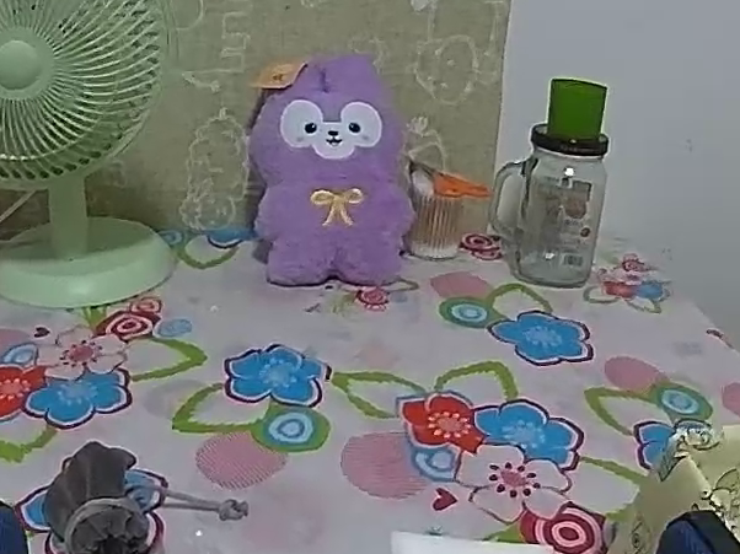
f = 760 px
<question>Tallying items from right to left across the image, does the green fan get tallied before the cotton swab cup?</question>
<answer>no</answer>
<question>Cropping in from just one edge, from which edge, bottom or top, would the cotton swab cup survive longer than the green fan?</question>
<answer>top</answer>
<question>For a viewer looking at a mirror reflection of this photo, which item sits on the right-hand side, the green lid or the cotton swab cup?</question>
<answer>the cotton swab cup</answer>
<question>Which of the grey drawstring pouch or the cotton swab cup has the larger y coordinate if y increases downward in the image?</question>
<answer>the grey drawstring pouch</answer>
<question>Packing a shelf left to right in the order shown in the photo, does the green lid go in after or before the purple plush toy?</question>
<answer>after</answer>
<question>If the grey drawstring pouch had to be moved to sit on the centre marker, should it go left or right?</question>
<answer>right</answer>
